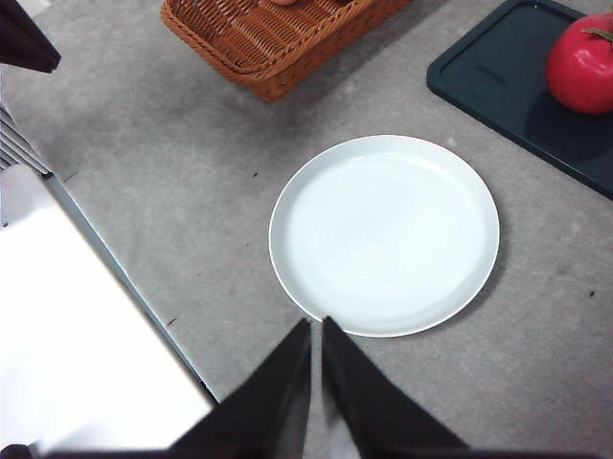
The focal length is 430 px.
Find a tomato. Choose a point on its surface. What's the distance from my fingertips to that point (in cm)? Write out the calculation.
Where the fingertips would meet: at (317, 331), depth ~ 12.3 cm
Tomato: at (581, 65), depth ~ 33.8 cm
Ahead = object depth - fingertip depth = 33.8 - 12.3 = 21.5 cm
Right of the fingertips ~ 20.8 cm
Down from the fingertips ~ -15.7 cm
Distance = sqrt(ahead**2 + right**2 + down**2) = sqrt(21.5**2 + 20.8**2 + (-15.7)**2) = 33.8 cm
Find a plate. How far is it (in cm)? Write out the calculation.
Location: (383, 234)
Opposite edges: (269, 252), (498, 220)
Size in pixels = sqrt((498 - 269)**2 + (252 - 220)**2) = 231 px
True size ~ 18.5 cm
Distance from the camera = focal length * true size / size in pixels = 430 * 18.5 / 231 = 34.4 cm
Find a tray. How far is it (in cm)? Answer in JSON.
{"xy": [497, 81], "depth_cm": 41.7}
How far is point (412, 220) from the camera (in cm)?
36.6
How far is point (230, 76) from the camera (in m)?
0.41
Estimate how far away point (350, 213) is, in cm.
38.1
